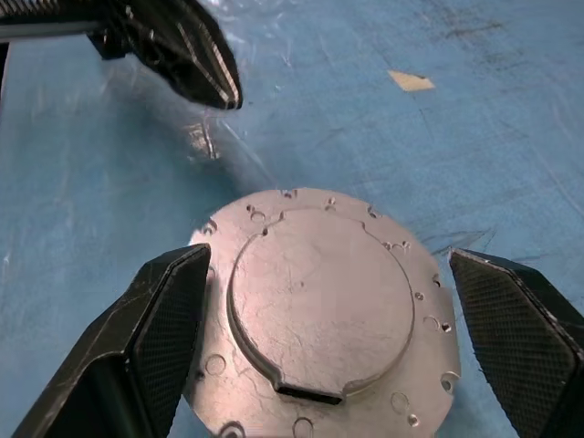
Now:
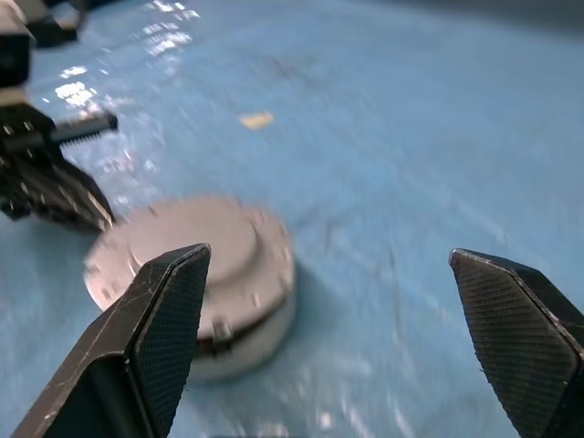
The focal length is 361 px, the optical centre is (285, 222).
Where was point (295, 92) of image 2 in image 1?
[466, 61]
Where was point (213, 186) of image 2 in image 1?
[343, 148]
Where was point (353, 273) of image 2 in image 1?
hidden
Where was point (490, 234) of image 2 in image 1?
out of view
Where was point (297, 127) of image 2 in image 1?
[461, 108]
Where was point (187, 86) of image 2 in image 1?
[334, 8]
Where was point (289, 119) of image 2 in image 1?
[453, 95]
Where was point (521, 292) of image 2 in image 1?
on the gripper
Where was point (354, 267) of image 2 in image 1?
hidden
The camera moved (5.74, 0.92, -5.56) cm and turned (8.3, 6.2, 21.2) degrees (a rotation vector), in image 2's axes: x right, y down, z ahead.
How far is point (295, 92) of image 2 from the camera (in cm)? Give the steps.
Match in image 1: (466, 61)
Lens distortion: small
With the camera's turn undone = (466, 61) rotated by (-8.3, -6.2, -21.2) degrees = (358, 82)
Disparity in x = 358 − 295 = 63 px
Pixels from centre = 358 − 285 = 73 px
Depth = (focal length × move right − pixels from centre × move ahead) / disparity = (361 × 5.74 − 73 × (-5.56)) / 63 = (2072.14 − (-405.88)) / 63 = 2478.02 / 63 = 39.3 cm
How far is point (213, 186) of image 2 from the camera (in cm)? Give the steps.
Match in image 1: (343, 148)
Lens distortion: small
With the camera's turn undone = (343, 148) rotated by (-8.3, -6.2, -21.2) degrees = (283, 192)
Disparity in x = 283 − 213 = 70 px
Pixels from centre = 283 − 285 = -2 px
Depth = (focal length × move right − pixels from centre × move ahead) / disparity = (361 × 5.74 − (-2) × (-5.56)) / 70 = (2072.14 − 11.12) / 70 = 2061.02 / 70 = 29.4 cm
